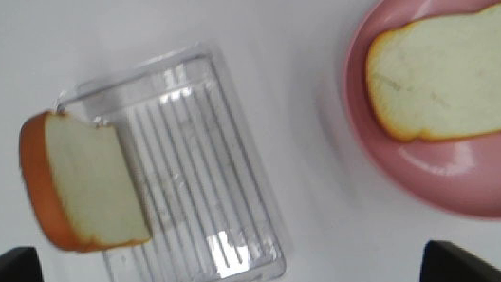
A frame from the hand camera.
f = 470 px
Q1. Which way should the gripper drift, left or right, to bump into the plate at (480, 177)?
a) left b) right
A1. b)

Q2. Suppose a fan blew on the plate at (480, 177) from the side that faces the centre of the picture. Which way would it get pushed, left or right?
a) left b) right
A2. b)

